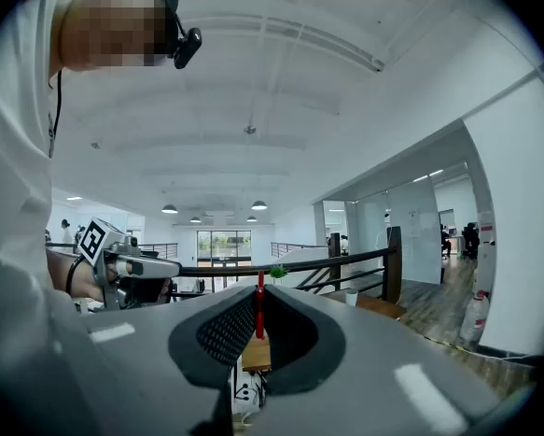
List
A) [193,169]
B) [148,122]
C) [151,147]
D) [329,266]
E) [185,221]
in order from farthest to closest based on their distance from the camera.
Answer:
1. [185,221]
2. [193,169]
3. [151,147]
4. [148,122]
5. [329,266]

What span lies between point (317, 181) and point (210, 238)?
5.790 metres

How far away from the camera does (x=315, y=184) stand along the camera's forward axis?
347.2cm

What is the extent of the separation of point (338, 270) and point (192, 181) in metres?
5.464

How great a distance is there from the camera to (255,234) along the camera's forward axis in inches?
284.48

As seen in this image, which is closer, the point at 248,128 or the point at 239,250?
the point at 248,128

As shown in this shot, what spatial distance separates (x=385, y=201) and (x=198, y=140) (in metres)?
5.369

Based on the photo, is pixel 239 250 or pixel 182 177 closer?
pixel 182 177

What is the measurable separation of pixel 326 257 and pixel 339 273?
1.490 feet

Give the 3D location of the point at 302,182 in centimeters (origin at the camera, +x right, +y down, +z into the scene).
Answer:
(94.4, -108.1, 418.5)

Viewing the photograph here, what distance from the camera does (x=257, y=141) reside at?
337.2cm

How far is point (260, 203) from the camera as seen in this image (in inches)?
185.37

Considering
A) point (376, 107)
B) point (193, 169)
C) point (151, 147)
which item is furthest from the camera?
point (193, 169)

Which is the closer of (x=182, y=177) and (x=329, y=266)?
(x=329, y=266)

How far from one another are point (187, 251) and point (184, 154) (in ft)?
16.289

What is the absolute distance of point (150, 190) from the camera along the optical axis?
453.7 centimetres

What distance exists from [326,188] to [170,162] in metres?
4.550

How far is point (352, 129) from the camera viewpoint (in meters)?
2.085

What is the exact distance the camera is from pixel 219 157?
3819 millimetres

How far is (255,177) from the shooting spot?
515.1 centimetres

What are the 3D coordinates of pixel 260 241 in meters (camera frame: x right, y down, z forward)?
(-0.579, 1.213, 7.207)

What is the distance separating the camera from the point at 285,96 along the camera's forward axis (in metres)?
2.114

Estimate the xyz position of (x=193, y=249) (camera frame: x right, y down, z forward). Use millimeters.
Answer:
(-3969, 1630, 6440)
